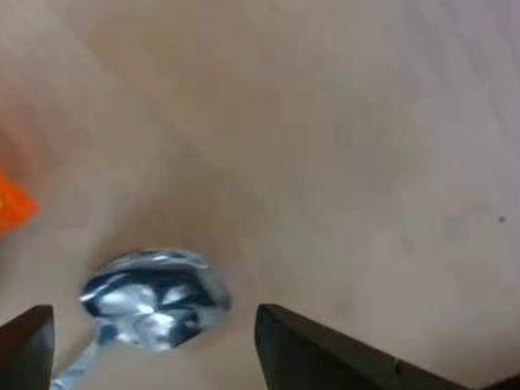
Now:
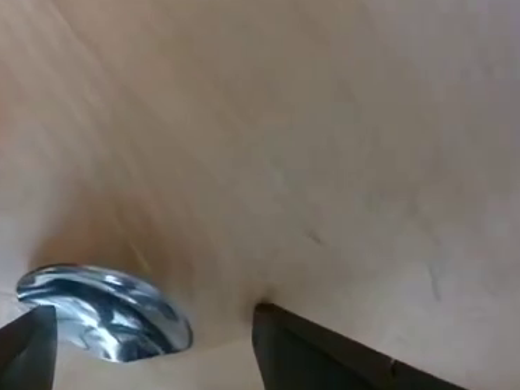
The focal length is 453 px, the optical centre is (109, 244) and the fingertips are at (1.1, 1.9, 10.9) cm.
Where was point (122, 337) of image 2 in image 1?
[173, 319]
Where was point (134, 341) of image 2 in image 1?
[182, 322]
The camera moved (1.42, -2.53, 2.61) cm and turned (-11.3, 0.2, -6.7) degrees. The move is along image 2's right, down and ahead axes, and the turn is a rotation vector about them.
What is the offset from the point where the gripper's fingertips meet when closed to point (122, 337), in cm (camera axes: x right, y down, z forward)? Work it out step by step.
In image 1: (173, 319)
Lens distortion: small
Without the rotation = (173, 319) rotated by (11.3, -0.2, 6.7) degrees = (167, 236)
Disparity in y = 236 − 337 = -101 px
Pixels from centre = 236 − 244 = -8 px
Depth = (focal length × move down − pixels from centre × move ahead) / disparity = (453 × (-2.53) − (-8) × 2.61) / (-101) = (-1146.09 − (-20.88)) / (-101) = -1125.21 / (-101) = 11.1 cm
Right of the camera = (x − centre x) × depth / focal length = (122 − 109) × 11.1 / 453 = 0.3 cm
Down from the camera = (y − centre y) × depth / focal length = (337 − 244) × 11.1 / 453 = 2.3 cm
Offset = (right, down, depth) − fingertips = (0.3, 2.3, 11.1) − (1.1, 1.9, 10.9) = (-0.8, 0.4, 0.2) cm
If I closed now, would that point be between the fingertips? yes
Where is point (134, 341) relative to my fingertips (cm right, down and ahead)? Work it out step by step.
In image 1: (182, 322)
Lens distortion: small
Without the rotation = (182, 322) rotated by (11.3, -0.2, 6.7) degrees = (175, 240)
Disparity in y = 240 − 341 = -101 px
Pixels from centre = 240 − 244 = -4 px
Depth = (focal length × move down − pixels from centre × move ahead) / disparity = (453 × (-2.53) − (-4) × 2.61) / (-101) = (-1146.09 − (-10.44)) / (-101) = -1135.65 / (-101) = 11.2 cm
Right of the camera = (x − centre x) × depth / focal length = (134 − 109) × 11.2 / 453 = 0.6 cm
Down from the camera = (y − centre y) × depth / focal length = (341 − 244) × 11.2 / 453 = 2.4 cm
Offset = (right, down, depth) − fingertips = (0.6, 2.4, 11.2) − (1.1, 1.9, 10.9) = (-0.5, 0.5, 0.3) cm
If I closed now, would that point be between the fingertips? yes
